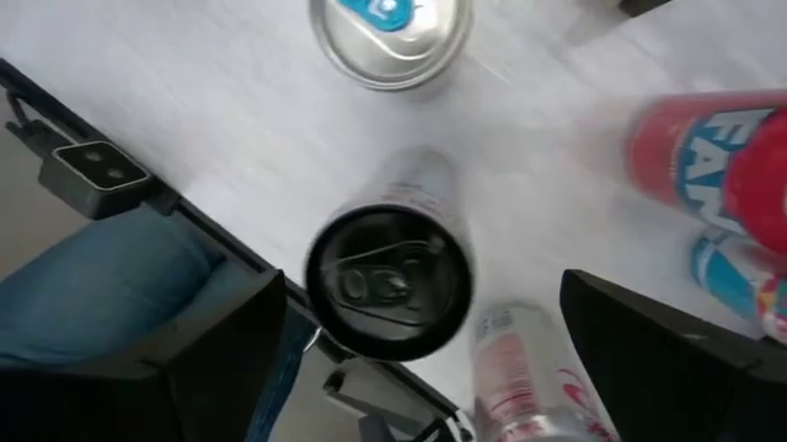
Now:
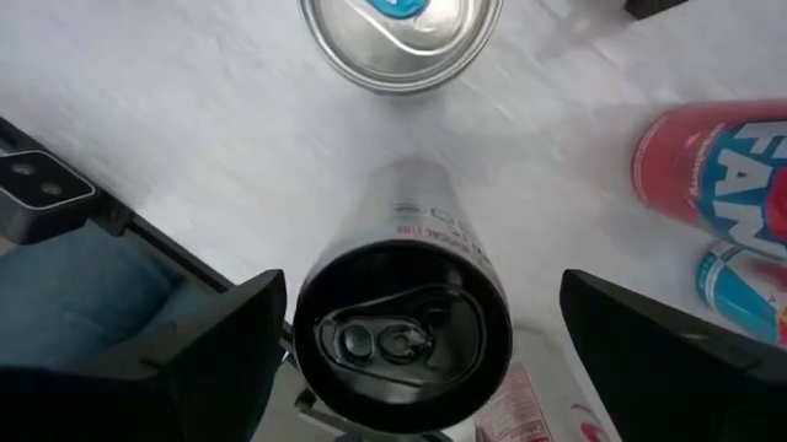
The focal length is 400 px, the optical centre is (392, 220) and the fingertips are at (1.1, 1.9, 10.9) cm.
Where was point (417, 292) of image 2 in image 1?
[399, 247]
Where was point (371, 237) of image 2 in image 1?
[364, 203]
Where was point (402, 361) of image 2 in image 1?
[389, 302]
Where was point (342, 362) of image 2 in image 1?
[342, 303]
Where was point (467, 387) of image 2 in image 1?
[440, 325]
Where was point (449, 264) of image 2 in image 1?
[425, 225]
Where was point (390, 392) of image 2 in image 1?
[380, 328]
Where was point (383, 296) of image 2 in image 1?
[373, 249]
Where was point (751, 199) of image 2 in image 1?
[713, 181]
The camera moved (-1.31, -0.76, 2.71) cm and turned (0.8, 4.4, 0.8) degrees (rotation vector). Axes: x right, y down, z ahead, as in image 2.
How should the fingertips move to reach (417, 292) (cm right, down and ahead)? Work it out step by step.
Same point in image 1: (399, 247)
Lens distortion: small
Corrected for the turn = (399, 247) rotated by (-0.8, -4.4, -0.8) degrees = (369, 253)
Disparity in x = 369 - 417 = -48 px
Pixels from centre = 369 - 392 = -23 px
Depth = (focal length · move right - pixels from centre · move ahead) / disparity = (400 · (-1.31) - (-23) · 2.71) / (-48) = (-524 - (-62.33)) / (-48) = -461.67 / (-48) = 9.6 cm
Right of the camera = (x - centre x) · depth / focal length = (417 - 392) · 9.6 / 400 = 0.6 cm
Down from the camera = (y - centre y) · depth / focal length = (292 - 220) · 9.6 / 400 = 1.7 cm
Offset = (right, down, depth) - fingertips = (0.6, 1.7, 9.6) - (1.1, 1.9, 10.9) = (-0.5, -0.2, -1.3) cm
Between the fingers? yes
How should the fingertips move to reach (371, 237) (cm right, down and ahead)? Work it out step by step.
Same point in image 1: (364, 203)
Lens distortion: small
Corrected for the turn = (364, 203) rotated by (-0.8, -4.4, -0.8) degrees = (333, 209)
Disparity in x = 333 - 371 = -38 px
Pixels from centre = 333 - 392 = -59 px
Depth = (focal length · move right - pixels from centre · move ahead) / disparity = (400 · (-1.31) - (-59) · 2.71) / (-38) = (-524 - (-159.89)) / (-38) = -364.11 / (-38) = 9.6 cm
Right of the camera = (x - centre x) · depth / focal length = (371 - 392) · 9.6 / 400 = -0.5 cm
Down from the camera = (y - centre y) · depth / focal length = (237 - 220) · 9.6 / 400 = 0.4 cm
Offset = (right, down, depth) - fingertips = (-0.5, 0.4, 9.6) - (1.1, 1.9, 10.9) = (-1.6, -1.5, -1.3) cm
Between the fingers? no
